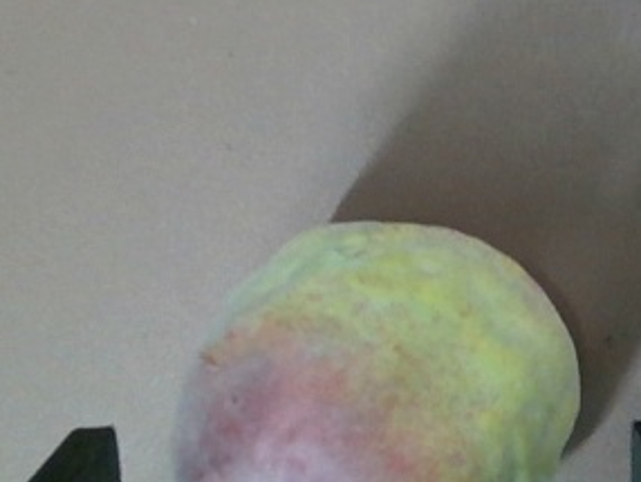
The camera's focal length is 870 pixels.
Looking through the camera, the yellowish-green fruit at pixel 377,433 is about 14.0 centimetres away.
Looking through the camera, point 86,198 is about 22.4 centimetres away.
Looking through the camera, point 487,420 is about 14.3 centimetres away.
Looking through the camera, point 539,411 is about 15.3 centimetres away.
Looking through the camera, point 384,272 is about 15.6 centimetres away.
